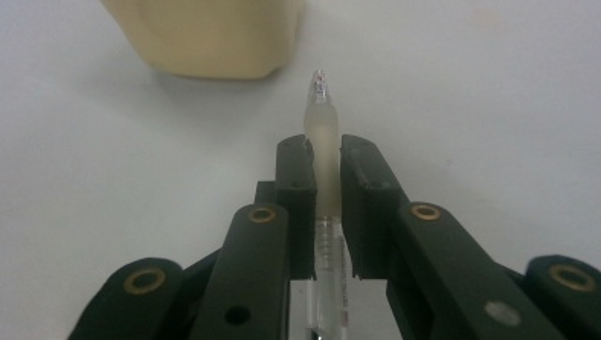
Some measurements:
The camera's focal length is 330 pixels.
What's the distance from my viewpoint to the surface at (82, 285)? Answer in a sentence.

It's 133 mm away.

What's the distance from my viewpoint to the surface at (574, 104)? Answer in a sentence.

It's 153 mm away.

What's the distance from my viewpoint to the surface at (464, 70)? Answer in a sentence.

It's 167 mm away.

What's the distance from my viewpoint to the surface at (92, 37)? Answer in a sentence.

It's 201 mm away.

